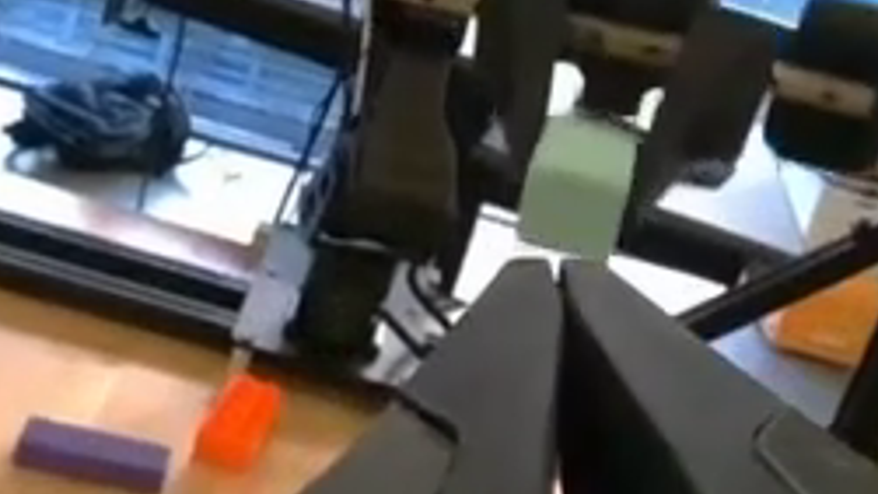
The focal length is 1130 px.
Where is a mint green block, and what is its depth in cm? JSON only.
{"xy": [585, 152], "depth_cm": 40.1}
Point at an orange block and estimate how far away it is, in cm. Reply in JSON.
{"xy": [243, 418], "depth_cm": 64.8}
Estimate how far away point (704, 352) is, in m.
0.082
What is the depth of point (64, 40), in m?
3.466
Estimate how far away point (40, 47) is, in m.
3.464
